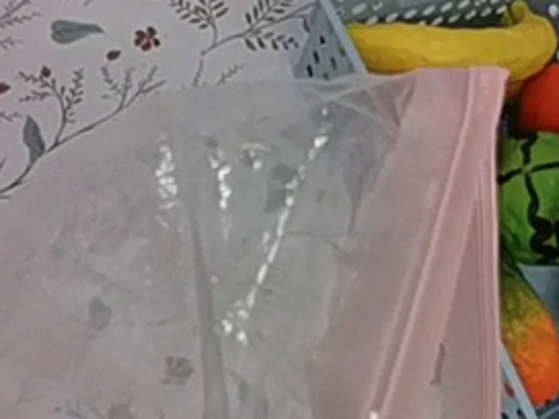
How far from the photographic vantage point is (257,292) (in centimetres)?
37.6

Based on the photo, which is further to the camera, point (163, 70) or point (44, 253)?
point (163, 70)

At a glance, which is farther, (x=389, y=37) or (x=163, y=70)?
(x=163, y=70)

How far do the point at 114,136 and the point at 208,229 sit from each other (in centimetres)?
7.6

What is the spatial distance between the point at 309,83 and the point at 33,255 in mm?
186

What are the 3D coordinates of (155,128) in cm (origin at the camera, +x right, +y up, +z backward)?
(-7.1, 4.7, -39.6)

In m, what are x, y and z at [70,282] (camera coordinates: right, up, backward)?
(-0.109, -0.037, -0.354)

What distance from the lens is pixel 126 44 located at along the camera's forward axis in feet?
1.355

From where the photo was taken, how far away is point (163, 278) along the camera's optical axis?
0.365m

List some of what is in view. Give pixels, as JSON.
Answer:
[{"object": "pink zipper", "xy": [414, 323]}]

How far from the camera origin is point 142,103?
1.313ft

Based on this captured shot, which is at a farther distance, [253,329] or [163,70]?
[163,70]

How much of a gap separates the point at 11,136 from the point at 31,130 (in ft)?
0.040

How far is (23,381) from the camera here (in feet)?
1.081

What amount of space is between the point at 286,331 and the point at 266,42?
0.606 feet

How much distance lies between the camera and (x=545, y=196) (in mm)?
353

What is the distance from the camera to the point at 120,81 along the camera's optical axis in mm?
403

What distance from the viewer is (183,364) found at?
35.1cm
